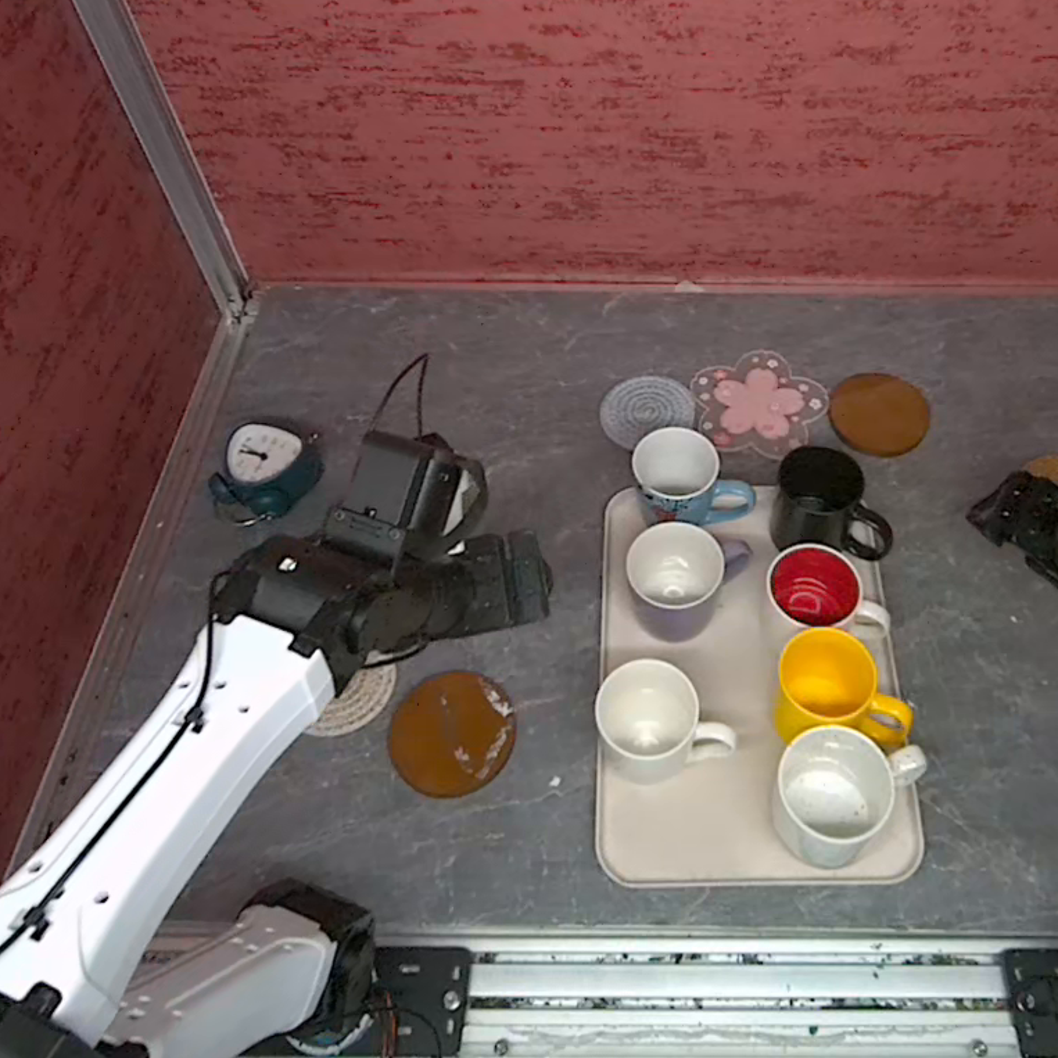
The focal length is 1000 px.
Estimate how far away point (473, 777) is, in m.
0.86
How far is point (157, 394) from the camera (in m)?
1.12
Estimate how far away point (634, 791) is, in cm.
85.6
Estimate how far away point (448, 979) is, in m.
0.76
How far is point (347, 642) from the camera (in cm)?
54.1
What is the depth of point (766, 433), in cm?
110.6
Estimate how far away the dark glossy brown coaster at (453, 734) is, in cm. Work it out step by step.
True span ≈ 11.9 cm
Opposite edges: (387, 734), (519, 734)
Span in the image = 519 - 387 = 132 px
Distance from the camera = focal length * true span / span in the image = 1000 * 11.9 / 132 = 90.2 cm
